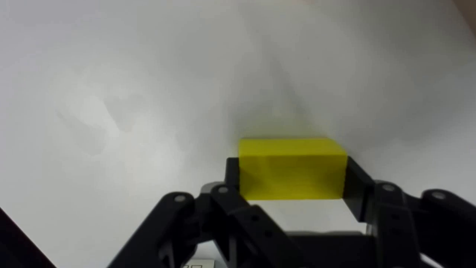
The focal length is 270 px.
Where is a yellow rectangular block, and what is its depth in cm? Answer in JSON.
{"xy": [291, 168], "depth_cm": 14.9}
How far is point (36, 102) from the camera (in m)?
0.170
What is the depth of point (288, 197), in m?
0.155
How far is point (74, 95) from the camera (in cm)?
16.9
